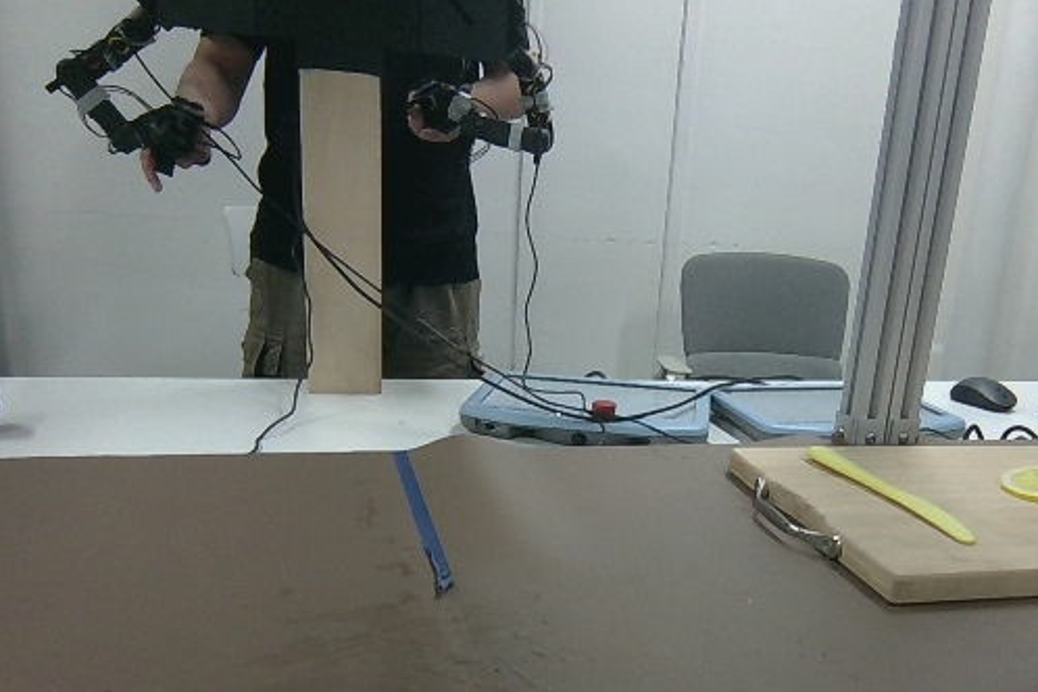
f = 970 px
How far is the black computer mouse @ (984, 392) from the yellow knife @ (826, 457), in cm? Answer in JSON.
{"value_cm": 90.5}
